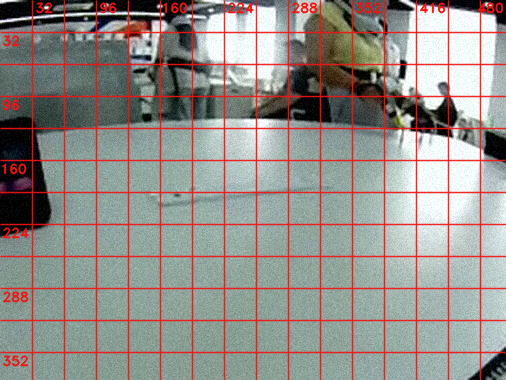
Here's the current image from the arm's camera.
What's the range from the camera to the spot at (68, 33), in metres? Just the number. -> 5.78
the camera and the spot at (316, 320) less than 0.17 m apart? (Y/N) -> N.
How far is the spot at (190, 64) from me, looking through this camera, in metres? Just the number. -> 2.80
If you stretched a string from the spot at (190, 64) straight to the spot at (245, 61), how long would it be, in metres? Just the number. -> 4.11
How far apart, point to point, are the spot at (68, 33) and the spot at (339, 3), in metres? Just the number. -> 5.81
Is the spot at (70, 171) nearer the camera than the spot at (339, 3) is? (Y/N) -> Y.
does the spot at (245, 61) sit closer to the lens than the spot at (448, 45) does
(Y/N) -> N.
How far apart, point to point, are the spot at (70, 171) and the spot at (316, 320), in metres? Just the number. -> 0.52
